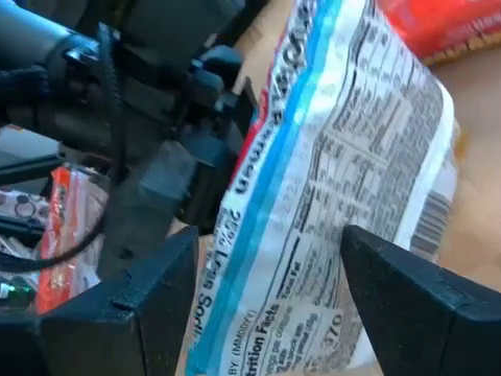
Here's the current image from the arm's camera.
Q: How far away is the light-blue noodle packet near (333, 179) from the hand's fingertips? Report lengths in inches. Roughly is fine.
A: about 1 inch
